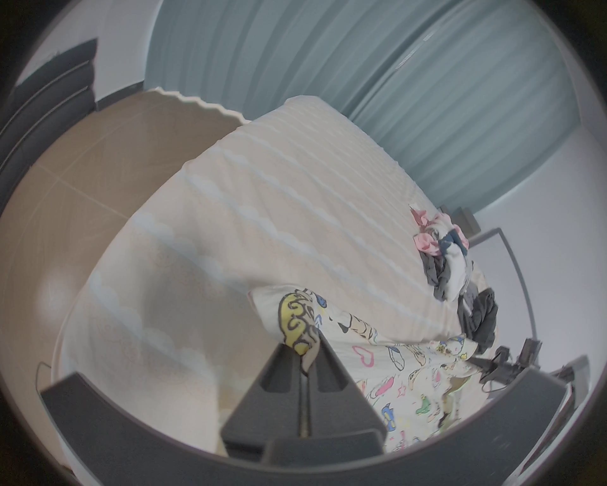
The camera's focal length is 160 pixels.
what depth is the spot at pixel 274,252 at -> Approximately 18.4cm.
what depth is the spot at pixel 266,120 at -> Approximately 33.2cm.
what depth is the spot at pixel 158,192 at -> Approximately 15.2cm.
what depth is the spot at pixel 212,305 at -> Approximately 12.7cm.
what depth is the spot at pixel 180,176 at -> Approximately 17.2cm.
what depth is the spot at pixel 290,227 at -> Approximately 21.3cm.
